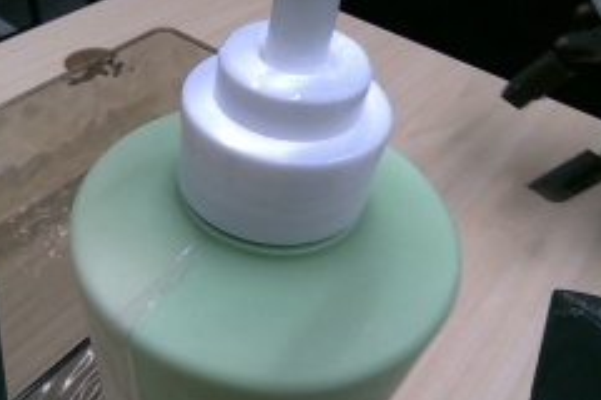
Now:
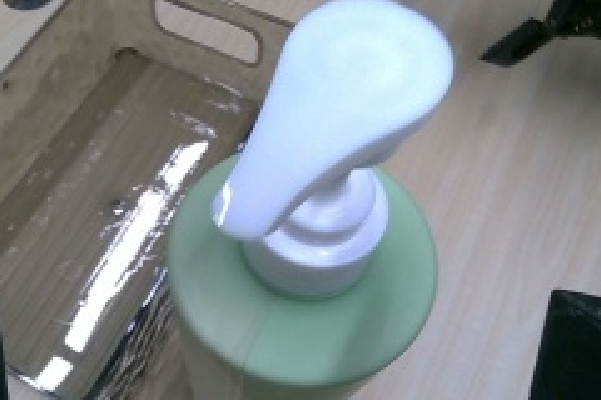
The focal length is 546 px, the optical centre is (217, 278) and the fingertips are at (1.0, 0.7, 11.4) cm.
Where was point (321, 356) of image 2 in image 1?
[261, 341]
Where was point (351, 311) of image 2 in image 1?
[321, 284]
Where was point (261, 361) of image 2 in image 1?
[162, 328]
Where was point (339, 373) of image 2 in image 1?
[284, 375]
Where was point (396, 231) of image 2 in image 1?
[406, 193]
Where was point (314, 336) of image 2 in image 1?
[256, 309]
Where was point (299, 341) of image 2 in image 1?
[231, 311]
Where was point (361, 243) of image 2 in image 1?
[344, 145]
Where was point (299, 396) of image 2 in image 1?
out of view
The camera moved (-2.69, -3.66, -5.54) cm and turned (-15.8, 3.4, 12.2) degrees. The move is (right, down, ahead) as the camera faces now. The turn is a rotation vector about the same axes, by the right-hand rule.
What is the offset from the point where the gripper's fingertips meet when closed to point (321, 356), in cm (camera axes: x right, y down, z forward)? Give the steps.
In image 1: (261, 341)
Lens distortion: small
Without the rotation = (261, 341) rotated by (15.8, -3.4, -12.2) degrees = (225, 183)
Shift in y = 183 - 356 = -173 px
Pixels from centre = 183 - 278 = -95 px
Depth = (focal length × move down - pixels from centre × move ahead) / shift = (546 × (-3.66) - (-95) × (-5.54)) / (-173) = (-1998.36 - 526.3) / (-173) = -2524.66 / (-173) = 14.6 cm
Right of the camera = (x - centre x) × depth / focal length = (321 - 217) × 14.6 / 546 = 2.8 cm
Down from the camera = (y - centre y) × depth / focal length = (356 - 278) × 14.6 / 546 = 2.1 cm
From the fingertips = (right, down, depth) - fingertips = (2.8, 2.1, 14.6) - (1.0, 0.7, 11.4) = (1.8, 1.4, 3.2) cm
If I closed now, would that point be between the fingertips? no
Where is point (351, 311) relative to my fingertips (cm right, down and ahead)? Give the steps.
In image 1: (321, 284)
Lens distortion: small
Without the rotation = (321, 284) rotated by (15.8, -3.4, -12.2) degrees = (274, 112)
Shift in y = 112 - 311 = -199 px
Pixels from centre = 112 - 278 = -166 px
Depth = (focal length × move down - pixels from centre × move ahead) / shift = (546 × (-3.66) - (-166) × (-5.54)) / (-199) = (-1998.36 - 919.64) / (-199) = -2918 / (-199) = 14.7 cm
Right of the camera = (x - centre x) × depth / focal length = (351 - 217) × 14.7 / 546 = 3.6 cm
Down from the camera = (y - centre y) × depth / focal length = (311 - 278) × 14.7 / 546 = 0.9 cm
From the fingertips = (right, down, depth) - fingertips = (3.6, 0.9, 14.7) - (1.0, 0.7, 11.4) = (2.6, 0.2, 3.3) cm
If I closed now, would that point be between the fingertips? no
